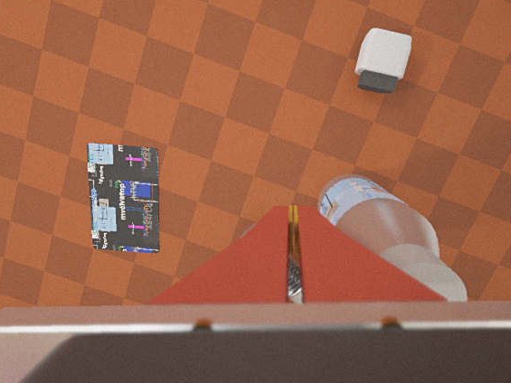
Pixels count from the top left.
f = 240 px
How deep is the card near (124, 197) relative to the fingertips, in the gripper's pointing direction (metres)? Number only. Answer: 0.068
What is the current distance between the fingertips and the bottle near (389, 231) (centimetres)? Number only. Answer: 4.3
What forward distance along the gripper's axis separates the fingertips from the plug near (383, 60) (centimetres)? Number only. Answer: 5.2
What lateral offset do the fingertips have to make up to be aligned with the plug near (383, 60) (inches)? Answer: right: 2.2
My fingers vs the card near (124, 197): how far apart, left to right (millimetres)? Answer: left: 131
